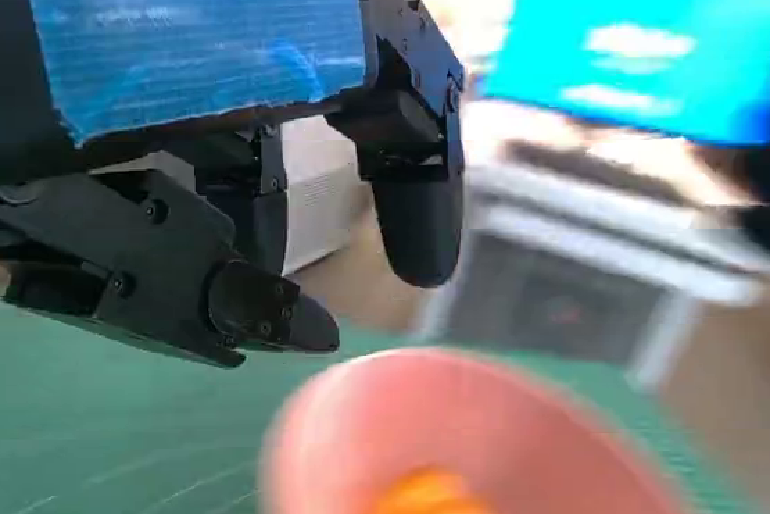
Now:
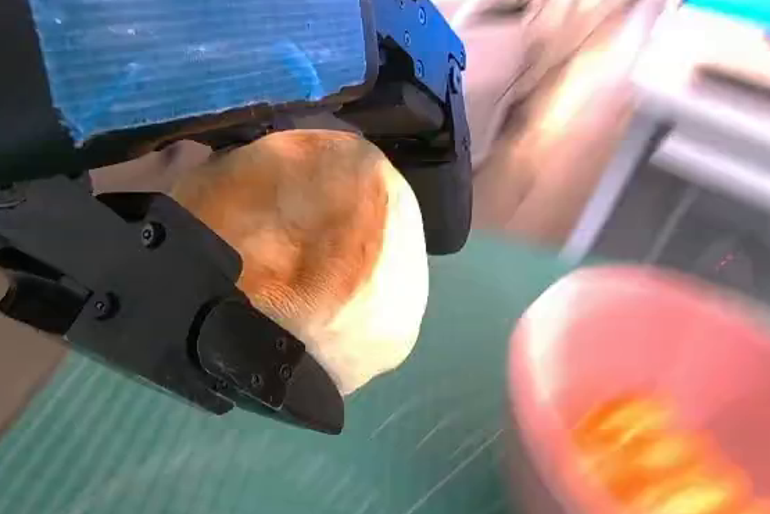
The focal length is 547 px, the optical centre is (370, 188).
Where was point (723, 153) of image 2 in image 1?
[542, 217]
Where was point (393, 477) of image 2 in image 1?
out of view
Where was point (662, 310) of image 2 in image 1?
[455, 380]
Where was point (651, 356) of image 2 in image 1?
[452, 428]
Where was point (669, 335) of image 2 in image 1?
[465, 404]
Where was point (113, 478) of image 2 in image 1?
out of view
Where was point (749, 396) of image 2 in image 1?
[539, 451]
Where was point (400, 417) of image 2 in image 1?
out of view
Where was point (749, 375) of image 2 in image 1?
[536, 431]
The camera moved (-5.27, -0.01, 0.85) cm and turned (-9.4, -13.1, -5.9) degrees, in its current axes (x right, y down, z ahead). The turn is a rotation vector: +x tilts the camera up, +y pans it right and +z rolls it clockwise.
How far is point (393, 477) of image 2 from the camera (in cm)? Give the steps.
In image 1: out of view, so can't triangulate
Depth by eye ≈ 27.1 cm
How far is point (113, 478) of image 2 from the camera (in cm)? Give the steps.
In image 1: out of view, so can't triangulate
Depth by eye ≈ 23.8 cm
